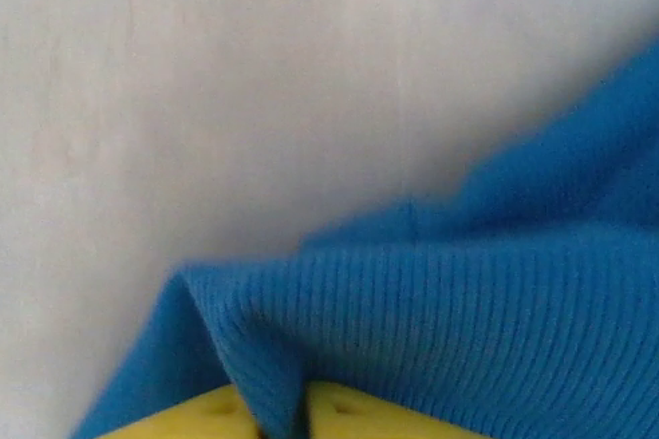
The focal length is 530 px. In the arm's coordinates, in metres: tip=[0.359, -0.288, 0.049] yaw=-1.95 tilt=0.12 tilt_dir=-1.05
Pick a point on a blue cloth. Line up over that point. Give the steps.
Blue cloth: at (535, 311)
Going straight down, the gripper lands at: (286, 408)
Offset right in the picture ≈ 0.036 m
Offset up in the picture ≈ 0.025 m
Picture right, in the arm's axes = (cos(yaw), sin(yaw)) = (cos(-1.95), sin(-1.95)) = (-0.370, -0.929)
Picture up, in the arm's axes = (-sin(yaw), cos(yaw)) = (0.929, -0.370)
Move = offset right × picture right + offset up × picture up = 0.036 × (-0.370, -0.929) + 0.025 × (0.929, -0.370) = (0.010, -0.043) m
Goal = tip + move = (0.359, -0.288) + (0.010, -0.043) = (0.369, -0.331) m
Distance to move = √(0.010² + (-0.043)²) = 0.044 m
Lined up already (within 0.02 m)? 0.044 ≥ 0.02, so no
